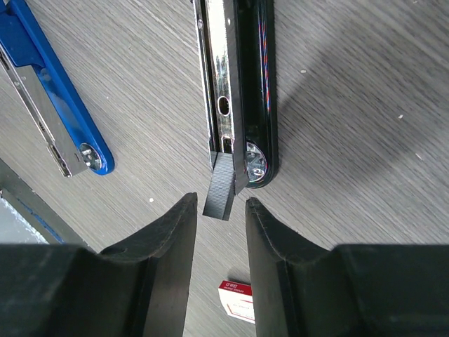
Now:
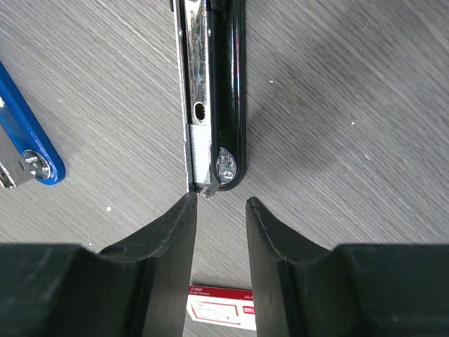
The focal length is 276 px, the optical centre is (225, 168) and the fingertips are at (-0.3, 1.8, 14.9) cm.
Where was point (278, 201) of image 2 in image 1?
[314, 202]
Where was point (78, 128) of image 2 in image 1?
[123, 123]
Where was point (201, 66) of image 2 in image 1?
[223, 58]
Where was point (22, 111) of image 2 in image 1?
[77, 108]
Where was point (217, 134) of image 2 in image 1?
[243, 129]
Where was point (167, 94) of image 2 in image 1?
[198, 88]
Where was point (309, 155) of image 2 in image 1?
[348, 153]
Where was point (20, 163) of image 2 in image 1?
[76, 155]
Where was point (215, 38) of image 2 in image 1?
[238, 28]
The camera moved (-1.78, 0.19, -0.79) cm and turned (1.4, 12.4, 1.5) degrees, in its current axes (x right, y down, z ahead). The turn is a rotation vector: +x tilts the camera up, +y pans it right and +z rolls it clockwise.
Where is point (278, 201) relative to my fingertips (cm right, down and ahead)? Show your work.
Same point in image 1: (314, 202)
Lens distortion: small
With the camera's turn undone = (314, 202) rotated by (-1.4, -12.4, -1.5) degrees = (253, 206)
Parallax in x = 253 − 278 = -25 px
Pixels from centre = 253 − 225 = 28 px
Depth = (focal length × move right − pixels from centre × move ahead) / parallax = (276 × (-1.78) − 28 × (-0.79)) / (-25) = (-491.28 − (-22.12)) / (-25) = -469.16 / (-25) = 18.8 cm
Right of the camera = (x − centre x) × depth / focal length = (278 − 225) × 18.8 / 276 = 3.6 cm
Down from the camera = (y − centre y) × depth / focal length = (201 − 168) × 18.8 / 276 = 2.2 cm
From the fingertips = (right, down, depth) − fingertips = (3.6, 2.2, 18.8) − (-0.3, 1.8, 14.9) = (3.9, 0.4, 3.9) cm
If I closed now, would that point be between the fingertips? no
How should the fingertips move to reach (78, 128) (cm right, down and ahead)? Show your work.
Same point in image 1: (123, 123)
Lens distortion: small
With the camera's turn undone = (123, 123) rotated by (-1.4, -12.4, -1.5) degrees = (47, 129)
Parallax in x = 47 − 78 = -31 px
Pixels from centre = 47 − 225 = -178 px
Depth = (focal length × move right − pixels from centre × move ahead) / parallax = (276 × (-1.78) − (-178) × (-0.79)) / (-31) = (-491.28 − 140.62) / (-31) = -631.9 / (-31) = 20.4 cm
Right of the camera = (x − centre x) × depth / focal length = (78 − 225) × 20.4 / 276 = -10.9 cm
Down from the camera = (y − centre y) × depth / focal length = (128 − 168) × 20.4 / 276 = -3.0 cm
From the fingertips = (right, down, depth) − fingertips = (-10.9, -3.0, 20.4) − (-0.3, 1.8, 14.9) = (-10.6, -4.8, 5.5) cm
If I closed now, would that point be between the fingertips? no
